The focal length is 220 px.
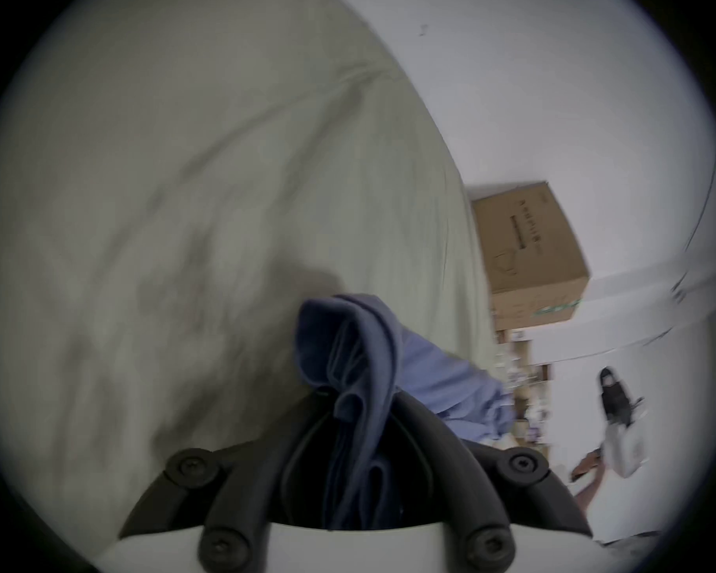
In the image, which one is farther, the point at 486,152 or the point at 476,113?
the point at 486,152

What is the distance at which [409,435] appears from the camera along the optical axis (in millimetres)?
62

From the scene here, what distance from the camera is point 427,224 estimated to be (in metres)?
0.256

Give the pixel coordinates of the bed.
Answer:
(206, 178)

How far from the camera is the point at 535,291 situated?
756mm

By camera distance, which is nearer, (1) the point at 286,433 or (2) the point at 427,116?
(1) the point at 286,433

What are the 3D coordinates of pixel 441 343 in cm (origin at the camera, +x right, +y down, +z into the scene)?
(9.1, 6.2, 22.9)

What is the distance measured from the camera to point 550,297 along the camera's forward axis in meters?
0.762

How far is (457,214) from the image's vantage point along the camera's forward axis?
47.0cm

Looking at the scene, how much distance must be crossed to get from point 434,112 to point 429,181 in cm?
75.5

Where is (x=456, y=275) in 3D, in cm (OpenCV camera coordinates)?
(15.9, -1.7, 33.6)

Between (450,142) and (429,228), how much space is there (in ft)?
2.992

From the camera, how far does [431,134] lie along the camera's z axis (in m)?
0.496

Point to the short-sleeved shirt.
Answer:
(347,348)

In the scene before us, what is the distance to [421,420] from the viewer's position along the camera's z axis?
67mm

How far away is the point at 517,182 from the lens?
3.046ft

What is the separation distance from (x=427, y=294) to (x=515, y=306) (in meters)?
0.970

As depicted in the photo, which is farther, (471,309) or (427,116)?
(427,116)

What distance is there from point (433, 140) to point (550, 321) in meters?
1.184
